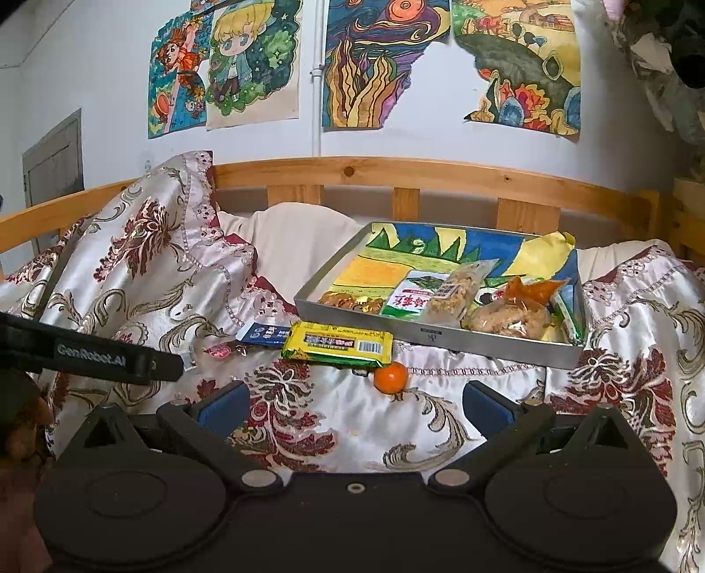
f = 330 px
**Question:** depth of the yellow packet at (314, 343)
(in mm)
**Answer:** approximately 330 millimeters

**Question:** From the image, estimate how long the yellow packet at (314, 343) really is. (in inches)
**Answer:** approximately 4.2 inches

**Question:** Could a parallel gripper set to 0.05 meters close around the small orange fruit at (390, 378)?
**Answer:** yep

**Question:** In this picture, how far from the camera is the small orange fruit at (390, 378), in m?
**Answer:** approximately 0.302 meters

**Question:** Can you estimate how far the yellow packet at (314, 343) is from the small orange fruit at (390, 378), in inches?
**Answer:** approximately 3.3 inches

